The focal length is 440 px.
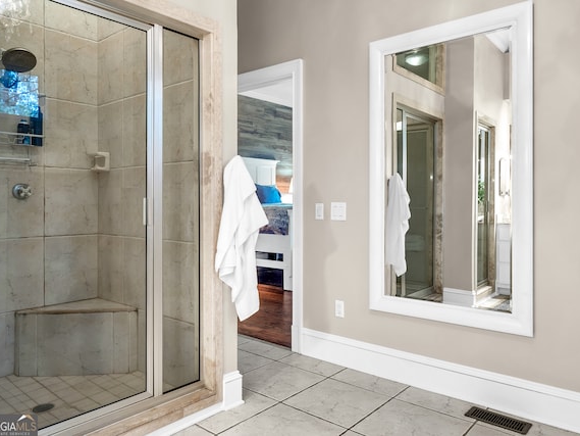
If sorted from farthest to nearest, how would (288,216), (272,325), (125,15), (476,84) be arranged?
(288,216)
(272,325)
(476,84)
(125,15)

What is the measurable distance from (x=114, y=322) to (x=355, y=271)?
1575 millimetres

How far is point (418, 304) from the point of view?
2789mm

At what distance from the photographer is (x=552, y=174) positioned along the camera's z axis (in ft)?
7.53

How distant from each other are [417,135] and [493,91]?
52 centimetres

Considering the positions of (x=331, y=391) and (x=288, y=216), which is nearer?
(x=331, y=391)

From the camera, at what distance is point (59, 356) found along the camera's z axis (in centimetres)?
231

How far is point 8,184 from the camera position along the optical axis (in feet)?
7.02

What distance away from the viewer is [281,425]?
7.54 ft

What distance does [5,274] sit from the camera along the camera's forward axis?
6.87ft

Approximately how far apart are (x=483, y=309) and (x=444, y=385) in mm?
532

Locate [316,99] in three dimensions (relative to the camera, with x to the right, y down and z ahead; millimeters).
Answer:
(197, -877, 3278)

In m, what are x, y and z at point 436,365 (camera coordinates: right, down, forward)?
(0.90, 0.90, 2.70)

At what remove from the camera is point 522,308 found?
237cm

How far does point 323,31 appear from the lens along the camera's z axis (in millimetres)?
3226

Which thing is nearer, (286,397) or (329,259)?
(286,397)

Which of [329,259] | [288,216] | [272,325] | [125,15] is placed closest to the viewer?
[125,15]

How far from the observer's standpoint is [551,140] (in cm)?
229

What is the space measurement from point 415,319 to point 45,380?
2097mm

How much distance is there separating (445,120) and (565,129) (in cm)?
68

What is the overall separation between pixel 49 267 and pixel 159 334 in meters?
0.66

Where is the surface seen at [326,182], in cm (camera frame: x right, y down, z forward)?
(27, -26, 324)
